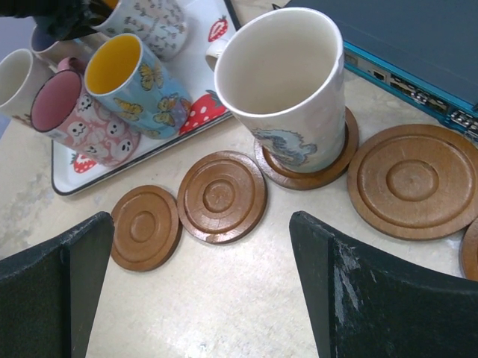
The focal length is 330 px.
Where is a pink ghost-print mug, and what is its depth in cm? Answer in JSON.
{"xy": [72, 118], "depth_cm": 36.9}
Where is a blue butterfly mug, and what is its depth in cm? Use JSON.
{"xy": [131, 83], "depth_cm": 34.5}
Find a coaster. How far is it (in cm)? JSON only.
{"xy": [419, 175], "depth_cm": 28.9}
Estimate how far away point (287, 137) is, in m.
0.247
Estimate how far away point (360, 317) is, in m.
0.084
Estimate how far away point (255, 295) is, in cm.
32.8
